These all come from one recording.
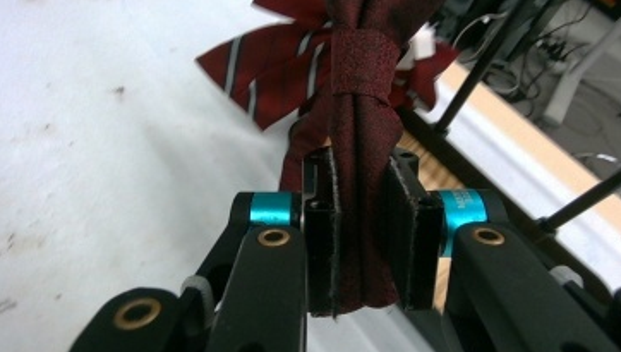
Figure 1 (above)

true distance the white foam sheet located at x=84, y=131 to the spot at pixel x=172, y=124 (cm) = 5.2
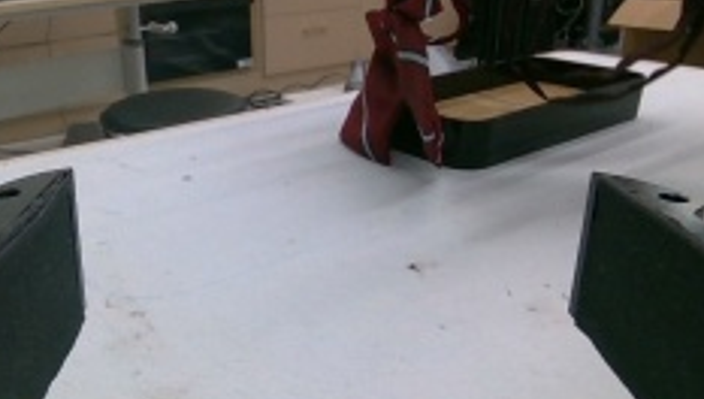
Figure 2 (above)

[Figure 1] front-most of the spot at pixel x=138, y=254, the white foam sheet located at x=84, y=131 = spot at pixel x=138, y=254
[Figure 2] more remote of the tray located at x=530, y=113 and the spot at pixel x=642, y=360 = tray located at x=530, y=113
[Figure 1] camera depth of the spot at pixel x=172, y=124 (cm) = 25.1
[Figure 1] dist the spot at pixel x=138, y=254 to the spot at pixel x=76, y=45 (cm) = 17.8
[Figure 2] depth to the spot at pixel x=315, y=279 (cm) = 27.0
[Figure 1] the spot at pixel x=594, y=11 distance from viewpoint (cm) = 200.9
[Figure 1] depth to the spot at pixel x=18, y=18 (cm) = 27.9
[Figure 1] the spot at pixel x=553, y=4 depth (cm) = 134.6
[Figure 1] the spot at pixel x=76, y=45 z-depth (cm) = 27.5
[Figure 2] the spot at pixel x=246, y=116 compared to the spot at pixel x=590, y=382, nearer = spot at pixel x=590, y=382
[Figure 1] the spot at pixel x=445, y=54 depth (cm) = 20.5
